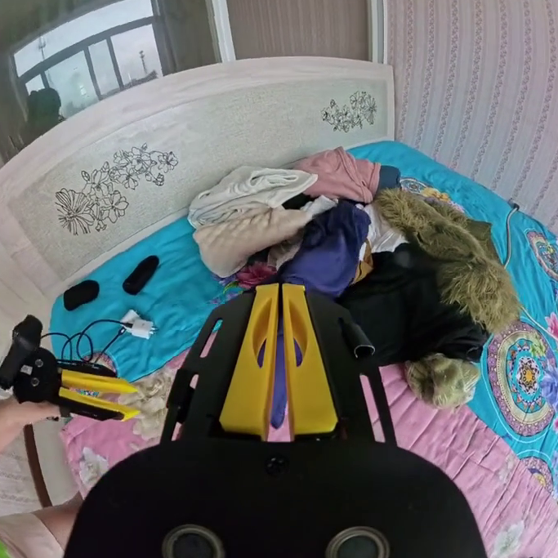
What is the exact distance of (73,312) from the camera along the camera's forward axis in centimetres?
58.6

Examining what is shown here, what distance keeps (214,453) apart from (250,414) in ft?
0.056

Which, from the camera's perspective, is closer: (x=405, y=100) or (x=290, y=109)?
(x=290, y=109)

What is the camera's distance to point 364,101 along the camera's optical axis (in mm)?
949

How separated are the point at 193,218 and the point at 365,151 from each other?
960 millimetres

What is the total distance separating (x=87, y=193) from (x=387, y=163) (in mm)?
1271

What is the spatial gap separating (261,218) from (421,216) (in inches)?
18.43

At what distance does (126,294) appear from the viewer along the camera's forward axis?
0.630 m

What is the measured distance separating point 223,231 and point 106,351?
469 millimetres

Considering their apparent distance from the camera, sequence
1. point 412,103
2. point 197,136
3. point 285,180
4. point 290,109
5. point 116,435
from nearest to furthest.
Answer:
point 116,435 < point 285,180 < point 197,136 < point 290,109 < point 412,103

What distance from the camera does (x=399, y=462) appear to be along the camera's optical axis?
0.134 ft

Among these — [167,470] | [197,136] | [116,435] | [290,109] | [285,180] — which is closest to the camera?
[167,470]

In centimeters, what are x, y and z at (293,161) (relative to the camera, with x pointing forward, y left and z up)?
(93.2, -6.5, 51.6)

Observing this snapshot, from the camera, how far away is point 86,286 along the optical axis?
0.631 meters

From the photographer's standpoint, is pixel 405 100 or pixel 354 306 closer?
pixel 354 306

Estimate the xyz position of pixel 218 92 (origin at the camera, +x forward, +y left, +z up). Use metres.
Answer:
(0.621, 0.204, 0.640)

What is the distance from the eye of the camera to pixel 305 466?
42 mm

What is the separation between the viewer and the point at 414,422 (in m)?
0.361

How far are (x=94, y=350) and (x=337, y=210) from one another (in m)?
0.799

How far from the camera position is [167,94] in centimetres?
54.0

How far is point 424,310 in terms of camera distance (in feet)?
1.395

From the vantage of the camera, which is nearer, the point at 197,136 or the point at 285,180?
the point at 285,180

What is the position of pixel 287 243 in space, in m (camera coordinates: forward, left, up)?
(0.591, -0.023, 0.094)
